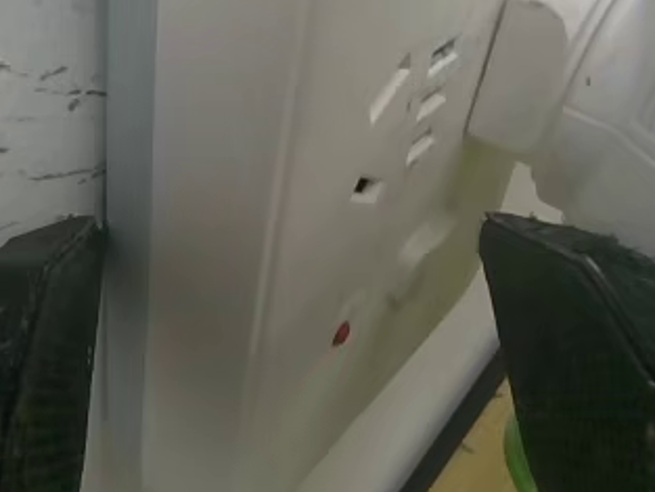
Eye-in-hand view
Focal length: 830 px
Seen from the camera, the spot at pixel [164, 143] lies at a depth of 9.1 cm.
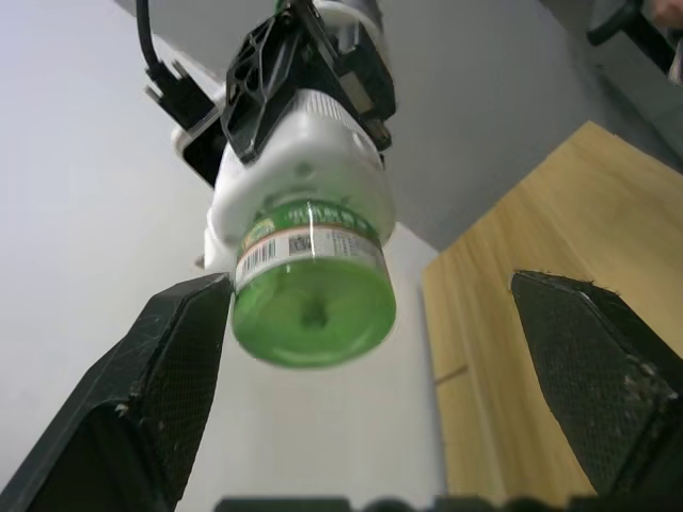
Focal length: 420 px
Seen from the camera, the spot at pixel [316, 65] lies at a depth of 14.3 cm.
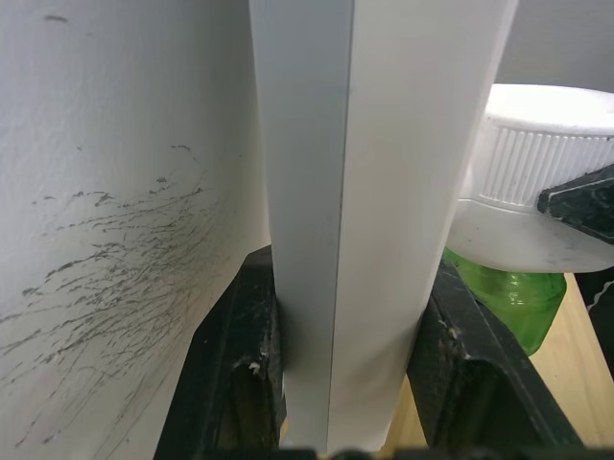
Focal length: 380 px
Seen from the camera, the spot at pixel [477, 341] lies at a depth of 5.9 cm.
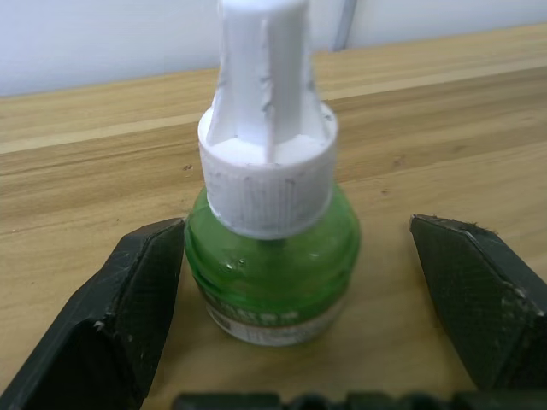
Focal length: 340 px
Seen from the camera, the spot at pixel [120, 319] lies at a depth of 6.0 cm.
